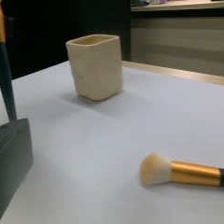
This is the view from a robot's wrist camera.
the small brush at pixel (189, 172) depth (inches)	7.9
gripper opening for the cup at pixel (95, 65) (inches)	3.8
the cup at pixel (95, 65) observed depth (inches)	13.8
